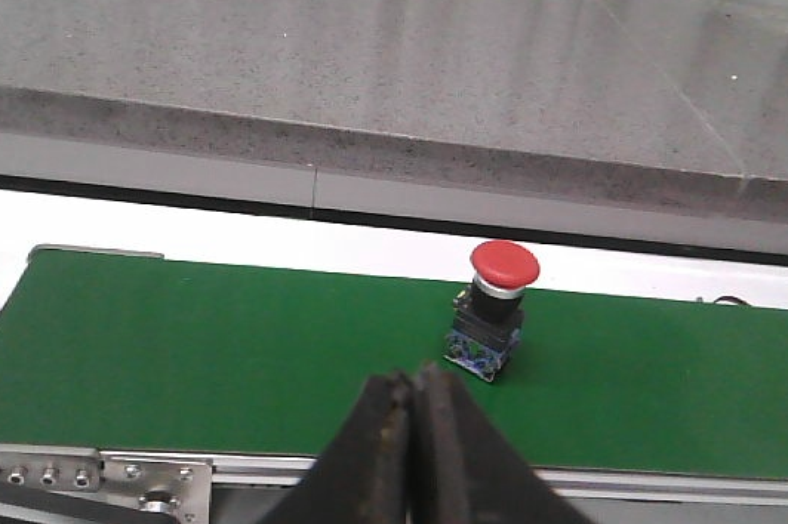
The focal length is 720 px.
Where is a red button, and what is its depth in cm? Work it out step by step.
Pixel: (505, 264)
Edge pixels: (471, 256), (539, 273)
Apparent span = √((539 − 471)² + (273 − 256)²) = 70 px
True span ≈ 3.7 cm
Depth = focal length × true span / apparent span = 720 × 3.7 / 70 = 38.1 cm
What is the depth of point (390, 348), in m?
0.429
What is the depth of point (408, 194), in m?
0.642
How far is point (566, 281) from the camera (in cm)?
62.7
